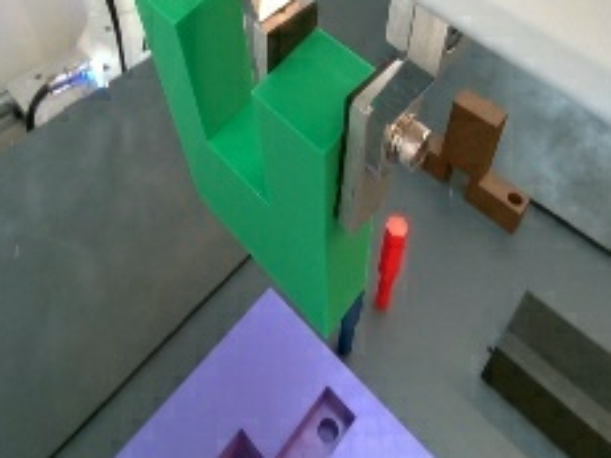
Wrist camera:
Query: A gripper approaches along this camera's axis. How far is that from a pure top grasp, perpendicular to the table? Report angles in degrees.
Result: 44 degrees
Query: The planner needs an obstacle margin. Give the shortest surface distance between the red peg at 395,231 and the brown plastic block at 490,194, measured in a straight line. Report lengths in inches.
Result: 7.0 inches
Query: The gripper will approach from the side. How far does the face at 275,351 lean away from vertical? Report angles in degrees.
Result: 90 degrees
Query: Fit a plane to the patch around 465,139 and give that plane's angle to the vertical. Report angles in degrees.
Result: 2 degrees
